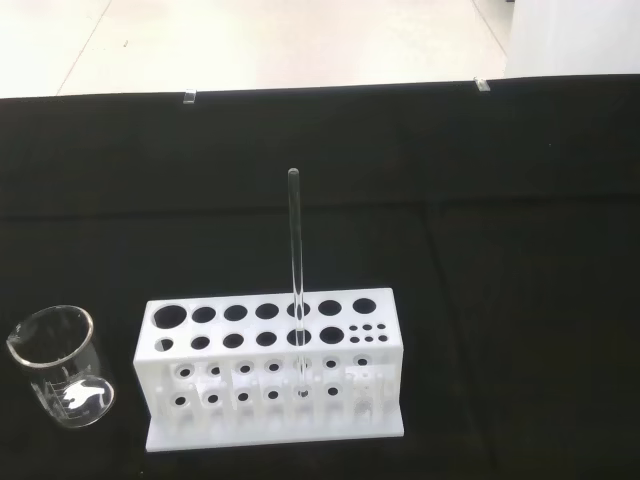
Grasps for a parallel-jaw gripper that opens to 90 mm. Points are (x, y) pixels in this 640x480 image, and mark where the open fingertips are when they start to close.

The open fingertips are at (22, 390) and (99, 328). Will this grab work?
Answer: Yes

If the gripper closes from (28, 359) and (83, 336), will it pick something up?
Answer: No

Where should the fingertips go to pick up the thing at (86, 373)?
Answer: [[7, 380], [111, 333]]

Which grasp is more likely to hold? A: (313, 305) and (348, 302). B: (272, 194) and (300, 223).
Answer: B

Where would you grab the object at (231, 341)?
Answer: [[280, 247], [284, 177]]

